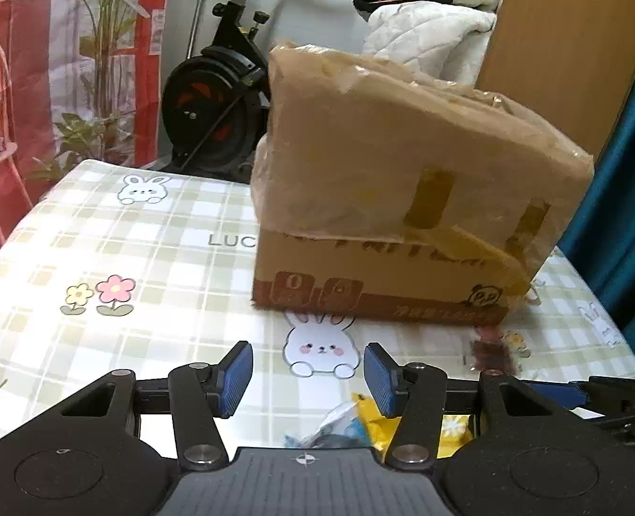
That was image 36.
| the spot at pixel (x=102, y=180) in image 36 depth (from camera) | 43.5 cm |
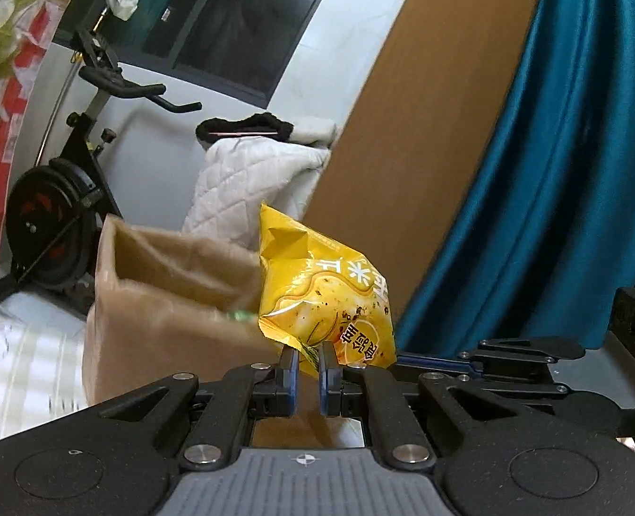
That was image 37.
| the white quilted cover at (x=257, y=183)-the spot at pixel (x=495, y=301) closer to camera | the spot at pixel (x=495, y=301) |
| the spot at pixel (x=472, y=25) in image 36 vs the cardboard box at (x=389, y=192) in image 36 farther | the spot at pixel (x=472, y=25) in image 36 |
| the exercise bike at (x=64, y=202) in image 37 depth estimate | 97.0 cm |
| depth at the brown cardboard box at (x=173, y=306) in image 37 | 22.7 cm |
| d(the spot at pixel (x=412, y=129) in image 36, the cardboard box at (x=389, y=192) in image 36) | 5.0 cm |
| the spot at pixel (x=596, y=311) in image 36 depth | 45.1 cm |
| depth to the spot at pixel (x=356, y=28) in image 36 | 110.1 cm |
